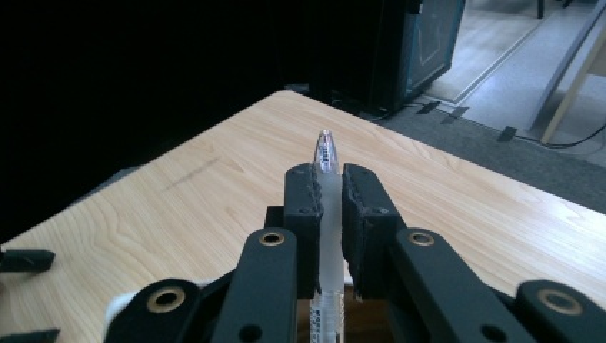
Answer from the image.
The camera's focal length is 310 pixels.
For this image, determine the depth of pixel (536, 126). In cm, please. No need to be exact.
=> The z-distance from the camera to pixel (536, 126) is 142 cm.
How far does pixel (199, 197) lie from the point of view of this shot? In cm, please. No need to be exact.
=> Pixel (199, 197) appears at a camera distance of 38 cm.
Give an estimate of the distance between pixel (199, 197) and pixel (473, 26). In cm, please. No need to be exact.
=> The straight-line distance between pixel (199, 197) and pixel (473, 26) is 270 cm.
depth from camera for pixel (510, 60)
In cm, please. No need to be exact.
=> The camera is separated from pixel (510, 60) by 191 cm.
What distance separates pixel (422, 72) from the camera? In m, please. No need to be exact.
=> Pixel (422, 72) lies at roughly 1.58 m from the camera.
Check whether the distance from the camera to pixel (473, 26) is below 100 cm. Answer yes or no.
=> No.
